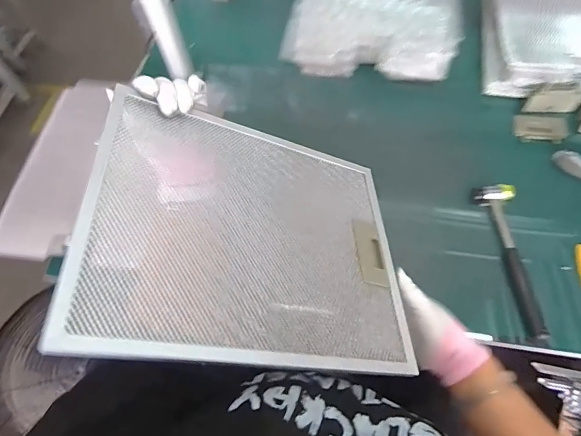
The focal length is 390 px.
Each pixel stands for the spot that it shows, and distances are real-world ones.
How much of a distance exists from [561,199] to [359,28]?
62.1 centimetres

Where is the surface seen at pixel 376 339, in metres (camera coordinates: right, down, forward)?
(0.090, 0.127, 0.407)

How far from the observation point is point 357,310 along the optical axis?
0.41 metres

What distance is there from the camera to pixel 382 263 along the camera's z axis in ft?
1.53

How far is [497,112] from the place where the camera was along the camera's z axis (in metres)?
0.78

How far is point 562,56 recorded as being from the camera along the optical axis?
692 millimetres

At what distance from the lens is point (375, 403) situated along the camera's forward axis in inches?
14.71

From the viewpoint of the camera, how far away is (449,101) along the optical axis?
39.60 inches

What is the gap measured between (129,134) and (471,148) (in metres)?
0.91

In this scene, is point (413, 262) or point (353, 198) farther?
point (413, 262)

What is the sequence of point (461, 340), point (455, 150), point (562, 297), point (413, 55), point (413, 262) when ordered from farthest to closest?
point (413, 262) → point (455, 150) → point (562, 297) → point (413, 55) → point (461, 340)

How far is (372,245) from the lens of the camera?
47.6 cm

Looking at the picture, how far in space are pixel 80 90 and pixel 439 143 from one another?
2.863ft

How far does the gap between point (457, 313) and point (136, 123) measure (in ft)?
3.51

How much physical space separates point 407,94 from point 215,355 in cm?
91.9

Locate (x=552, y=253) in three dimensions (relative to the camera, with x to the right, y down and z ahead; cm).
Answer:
(63.2, 8.5, 93.9)

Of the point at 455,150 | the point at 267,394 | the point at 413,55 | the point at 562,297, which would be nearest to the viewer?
the point at 267,394

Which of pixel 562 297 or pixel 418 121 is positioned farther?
pixel 418 121

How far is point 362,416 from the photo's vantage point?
361 mm

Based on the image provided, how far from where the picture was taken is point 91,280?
0.972 ft

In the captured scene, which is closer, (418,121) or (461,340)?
(461,340)

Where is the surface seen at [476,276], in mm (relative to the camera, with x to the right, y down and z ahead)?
(544, 172, 1141)

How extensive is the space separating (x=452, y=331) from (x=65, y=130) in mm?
720
